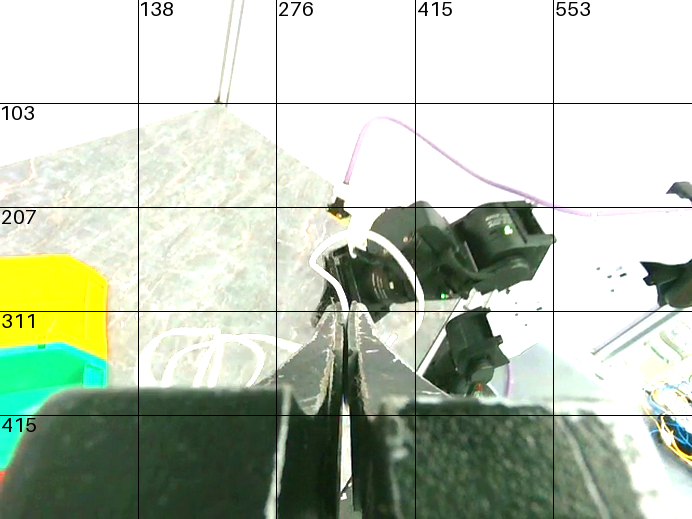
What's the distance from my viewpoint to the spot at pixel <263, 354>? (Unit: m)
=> 0.597
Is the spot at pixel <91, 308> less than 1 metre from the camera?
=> Yep.
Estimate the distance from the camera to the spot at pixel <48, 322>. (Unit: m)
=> 0.519
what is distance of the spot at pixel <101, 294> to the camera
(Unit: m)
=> 0.532
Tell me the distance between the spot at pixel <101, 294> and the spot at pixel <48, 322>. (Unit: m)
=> 0.069
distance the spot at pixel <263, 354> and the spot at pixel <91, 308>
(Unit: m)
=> 0.222
